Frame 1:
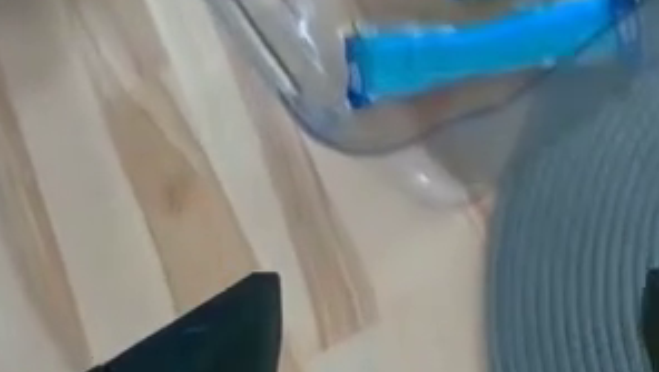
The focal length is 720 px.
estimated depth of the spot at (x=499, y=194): 30.3 cm
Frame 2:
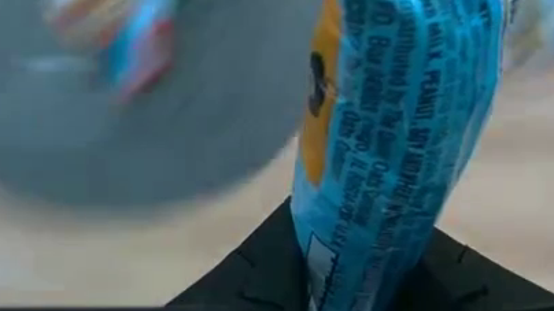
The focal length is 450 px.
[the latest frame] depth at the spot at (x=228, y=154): 32.1 cm
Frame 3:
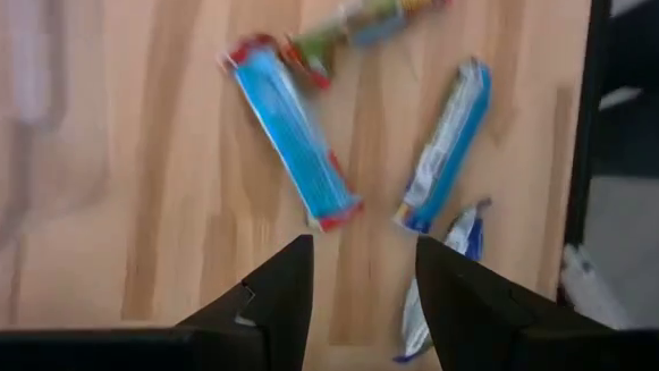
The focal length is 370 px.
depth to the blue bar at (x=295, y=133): 22.1 cm
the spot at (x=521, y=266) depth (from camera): 29.5 cm
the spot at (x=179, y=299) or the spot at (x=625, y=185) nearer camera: The spot at (x=179, y=299)
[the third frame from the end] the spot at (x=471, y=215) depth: 30.5 cm
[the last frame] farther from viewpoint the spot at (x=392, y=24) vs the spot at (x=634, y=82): The spot at (x=634, y=82)
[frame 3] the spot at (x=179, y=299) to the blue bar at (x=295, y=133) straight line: 12.9 cm
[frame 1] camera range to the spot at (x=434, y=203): 31.2 cm
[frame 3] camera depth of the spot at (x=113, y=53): 21.6 cm
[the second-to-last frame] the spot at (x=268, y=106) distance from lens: 31.7 cm
